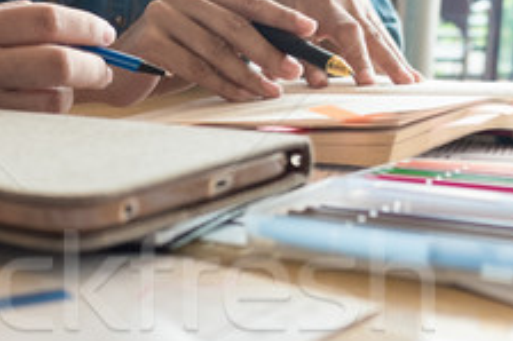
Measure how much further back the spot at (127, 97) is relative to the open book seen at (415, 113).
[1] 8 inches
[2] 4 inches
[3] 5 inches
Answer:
1
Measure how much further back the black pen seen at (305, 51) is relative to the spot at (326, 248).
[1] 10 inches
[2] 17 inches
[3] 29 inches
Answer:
1
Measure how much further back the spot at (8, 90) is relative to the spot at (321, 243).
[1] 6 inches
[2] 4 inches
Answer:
1
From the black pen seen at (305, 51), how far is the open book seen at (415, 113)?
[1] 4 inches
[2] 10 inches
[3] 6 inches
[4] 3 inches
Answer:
3
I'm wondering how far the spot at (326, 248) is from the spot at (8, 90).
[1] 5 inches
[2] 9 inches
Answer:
2
